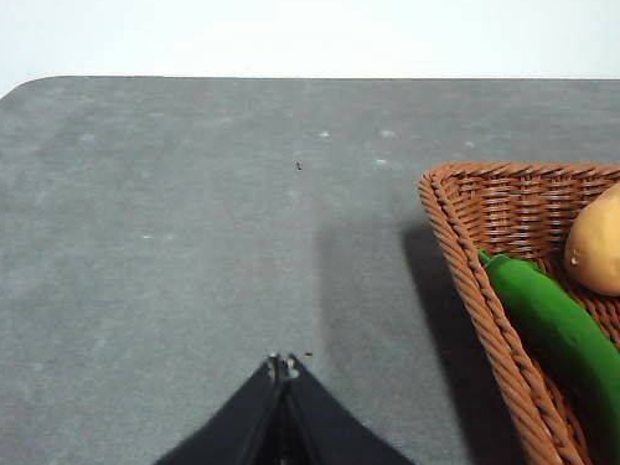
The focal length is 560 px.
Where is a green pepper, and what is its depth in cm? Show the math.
Position in the image: (572, 357)
Edge pixels: (556, 383), (618, 350)
Apparent span = √((618 − 556)² + (383 − 350)²) = 70 px
Physical span ≈ 3.3 cm
Depth = focal length × physical span / apparent span = 560 × 3.3 / 70 = 26.4 cm
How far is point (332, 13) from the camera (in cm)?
69.6
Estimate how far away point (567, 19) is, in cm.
70.7
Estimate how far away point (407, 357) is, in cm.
30.7
